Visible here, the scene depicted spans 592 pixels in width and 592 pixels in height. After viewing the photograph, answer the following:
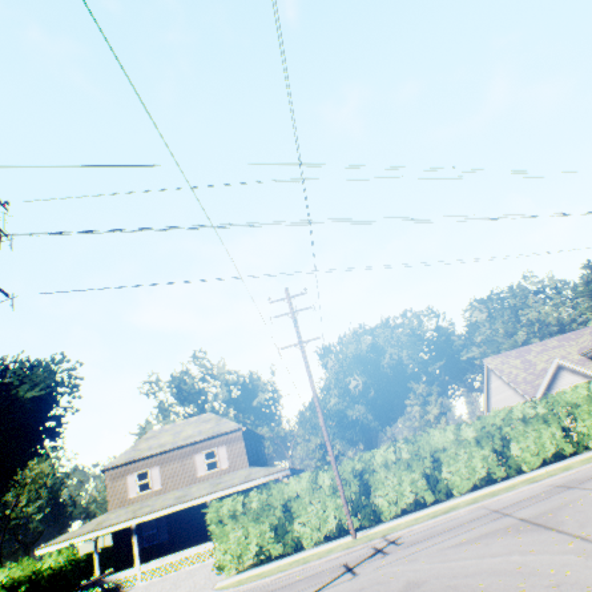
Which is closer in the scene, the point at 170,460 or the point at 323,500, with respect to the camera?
the point at 323,500

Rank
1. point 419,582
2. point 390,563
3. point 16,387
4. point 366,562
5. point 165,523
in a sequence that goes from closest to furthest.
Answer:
1. point 419,582
2. point 390,563
3. point 366,562
4. point 165,523
5. point 16,387

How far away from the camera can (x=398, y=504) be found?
19.6m

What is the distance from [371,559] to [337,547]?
400cm

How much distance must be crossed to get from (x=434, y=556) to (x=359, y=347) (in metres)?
56.9

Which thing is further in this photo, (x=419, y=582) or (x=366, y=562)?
(x=366, y=562)

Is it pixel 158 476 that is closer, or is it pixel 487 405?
pixel 158 476

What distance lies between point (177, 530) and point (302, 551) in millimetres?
15975

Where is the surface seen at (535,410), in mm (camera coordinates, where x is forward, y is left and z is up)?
(20455, -12367, -5958)

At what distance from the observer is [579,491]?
12730 millimetres

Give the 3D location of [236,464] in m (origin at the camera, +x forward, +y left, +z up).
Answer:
(32.66, 4.26, -12.84)

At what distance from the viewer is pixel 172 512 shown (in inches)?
1255

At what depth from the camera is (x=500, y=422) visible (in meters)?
20.7

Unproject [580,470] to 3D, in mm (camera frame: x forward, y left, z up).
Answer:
(16009, -11667, -7184)

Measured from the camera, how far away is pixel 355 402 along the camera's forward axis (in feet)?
237

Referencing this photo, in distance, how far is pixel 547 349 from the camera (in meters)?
34.9

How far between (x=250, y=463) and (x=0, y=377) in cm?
3257

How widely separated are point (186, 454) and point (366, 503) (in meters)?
18.0

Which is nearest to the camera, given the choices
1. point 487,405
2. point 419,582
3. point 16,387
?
point 419,582

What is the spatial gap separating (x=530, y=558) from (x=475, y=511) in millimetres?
7362

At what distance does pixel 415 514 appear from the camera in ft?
60.9

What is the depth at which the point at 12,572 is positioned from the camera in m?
22.5

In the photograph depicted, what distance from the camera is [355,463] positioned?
67.0 feet
